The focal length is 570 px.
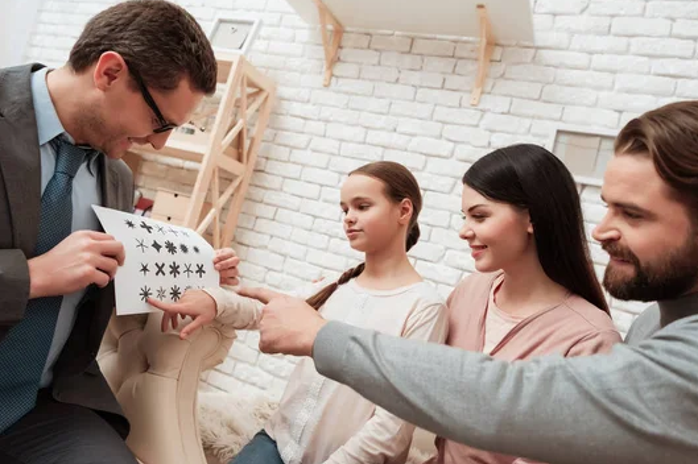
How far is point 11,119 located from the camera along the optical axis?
1.13 m

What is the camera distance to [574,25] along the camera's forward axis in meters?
2.32

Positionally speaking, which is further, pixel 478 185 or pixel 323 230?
pixel 323 230

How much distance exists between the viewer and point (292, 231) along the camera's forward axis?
2.76 meters

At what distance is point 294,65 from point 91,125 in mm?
1768

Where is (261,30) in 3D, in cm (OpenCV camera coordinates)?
(-45, -103, 293)

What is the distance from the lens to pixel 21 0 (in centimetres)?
312

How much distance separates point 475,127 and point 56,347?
1.83m

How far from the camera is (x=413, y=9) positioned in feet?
7.71

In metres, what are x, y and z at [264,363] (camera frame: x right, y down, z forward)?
(-0.40, 0.62, 2.69)

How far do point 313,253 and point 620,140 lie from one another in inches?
73.5

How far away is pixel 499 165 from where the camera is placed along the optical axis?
1.29 metres

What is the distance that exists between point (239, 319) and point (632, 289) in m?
0.93

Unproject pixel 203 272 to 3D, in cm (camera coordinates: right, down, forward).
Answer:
(-37, 10, 144)

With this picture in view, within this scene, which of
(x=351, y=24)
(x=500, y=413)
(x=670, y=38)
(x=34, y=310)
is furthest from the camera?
(x=351, y=24)

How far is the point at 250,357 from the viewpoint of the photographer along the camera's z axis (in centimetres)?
273

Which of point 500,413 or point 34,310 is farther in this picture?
point 34,310

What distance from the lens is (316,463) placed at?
1355mm

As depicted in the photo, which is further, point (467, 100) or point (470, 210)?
point (467, 100)

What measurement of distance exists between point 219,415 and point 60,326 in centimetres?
63

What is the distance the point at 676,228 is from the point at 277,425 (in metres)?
1.03

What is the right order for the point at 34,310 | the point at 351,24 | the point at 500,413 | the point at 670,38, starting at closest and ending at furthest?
the point at 500,413 → the point at 34,310 → the point at 670,38 → the point at 351,24

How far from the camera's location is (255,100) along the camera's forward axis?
2.80 metres
